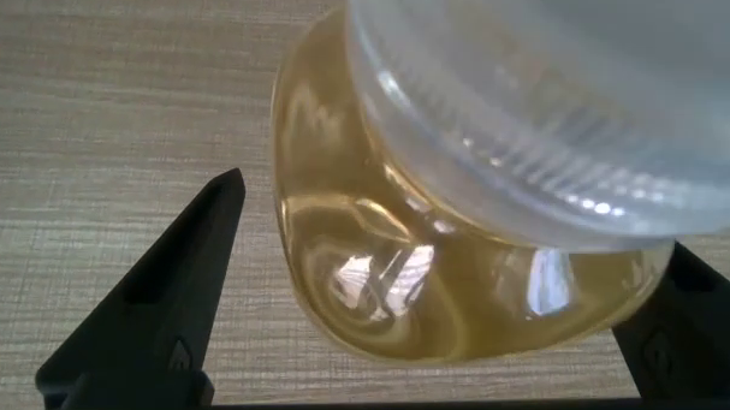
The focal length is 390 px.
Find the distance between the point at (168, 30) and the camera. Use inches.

The distance between the lens and the point at (168, 30) is 8.0 in.

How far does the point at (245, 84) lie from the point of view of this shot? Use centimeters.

The camera is separated from the point at (245, 84) by 20.3 cm.

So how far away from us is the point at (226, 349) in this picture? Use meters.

The point at (226, 349) lies at roughly 0.165 m from the camera.

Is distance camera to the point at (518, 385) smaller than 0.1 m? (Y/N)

N

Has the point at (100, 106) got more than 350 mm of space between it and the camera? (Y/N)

N

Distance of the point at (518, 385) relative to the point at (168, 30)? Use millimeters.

Measured point to point, the point at (168, 30) and the point at (518, 385) are 248 mm apart.

